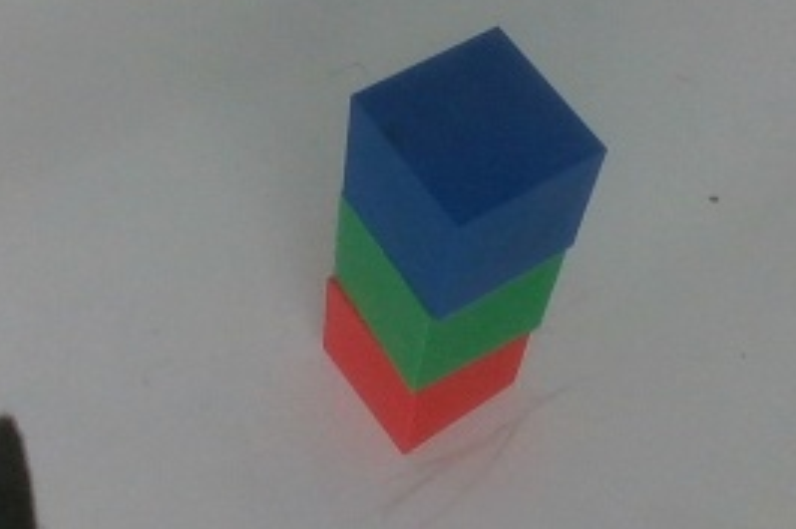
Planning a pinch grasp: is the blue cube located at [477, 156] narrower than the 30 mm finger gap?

no

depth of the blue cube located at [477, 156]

approx. 13.9 in

